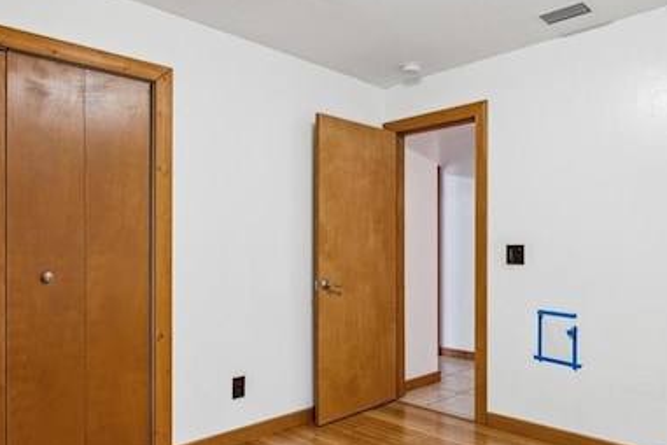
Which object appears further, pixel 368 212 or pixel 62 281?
pixel 368 212

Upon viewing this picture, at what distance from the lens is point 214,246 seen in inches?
116

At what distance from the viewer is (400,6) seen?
8.55ft

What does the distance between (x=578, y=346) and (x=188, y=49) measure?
270 centimetres

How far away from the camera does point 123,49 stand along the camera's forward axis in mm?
2736

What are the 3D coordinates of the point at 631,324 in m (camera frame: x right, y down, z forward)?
(1.59, 0.54, 2.42)

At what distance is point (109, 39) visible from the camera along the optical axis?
106 inches

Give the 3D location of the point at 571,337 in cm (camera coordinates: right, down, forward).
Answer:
(137, 66, 266)

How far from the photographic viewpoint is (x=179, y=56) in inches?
115

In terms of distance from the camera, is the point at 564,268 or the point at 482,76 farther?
the point at 482,76

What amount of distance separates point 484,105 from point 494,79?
17 centimetres

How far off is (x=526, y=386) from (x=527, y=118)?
5.39 feet

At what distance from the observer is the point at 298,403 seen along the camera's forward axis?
10.7 ft

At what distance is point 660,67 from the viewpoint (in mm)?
2408

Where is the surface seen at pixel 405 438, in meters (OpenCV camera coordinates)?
(0.44, 1.31, 2.89)

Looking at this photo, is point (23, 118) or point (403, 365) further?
point (403, 365)

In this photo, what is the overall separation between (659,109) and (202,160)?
244 centimetres

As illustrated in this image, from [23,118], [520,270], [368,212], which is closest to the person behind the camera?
[23,118]

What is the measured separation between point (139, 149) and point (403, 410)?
233cm

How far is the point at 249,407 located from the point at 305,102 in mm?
1961

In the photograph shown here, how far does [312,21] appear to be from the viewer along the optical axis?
9.45 feet

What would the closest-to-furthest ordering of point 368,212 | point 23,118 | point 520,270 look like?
point 23,118, point 520,270, point 368,212

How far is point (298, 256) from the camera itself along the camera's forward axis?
3334 millimetres
